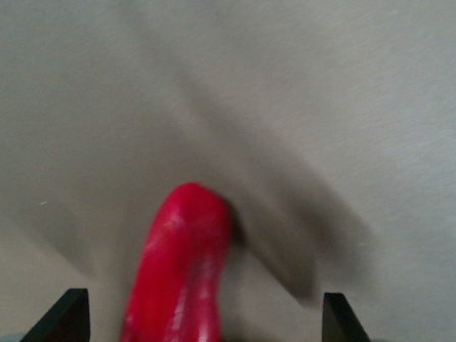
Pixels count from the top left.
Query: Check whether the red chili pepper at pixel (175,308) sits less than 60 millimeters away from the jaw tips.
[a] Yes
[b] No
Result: a
